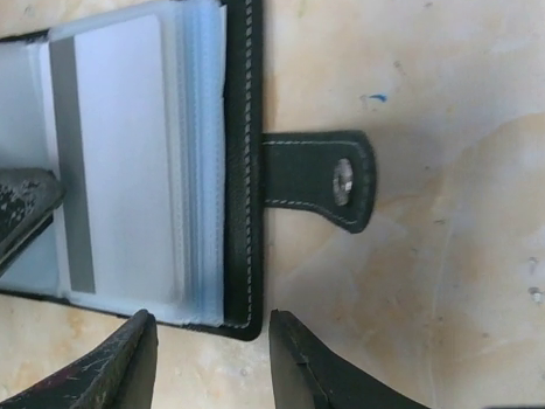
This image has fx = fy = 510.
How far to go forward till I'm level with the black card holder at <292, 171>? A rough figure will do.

3 cm.

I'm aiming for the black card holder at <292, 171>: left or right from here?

Right.

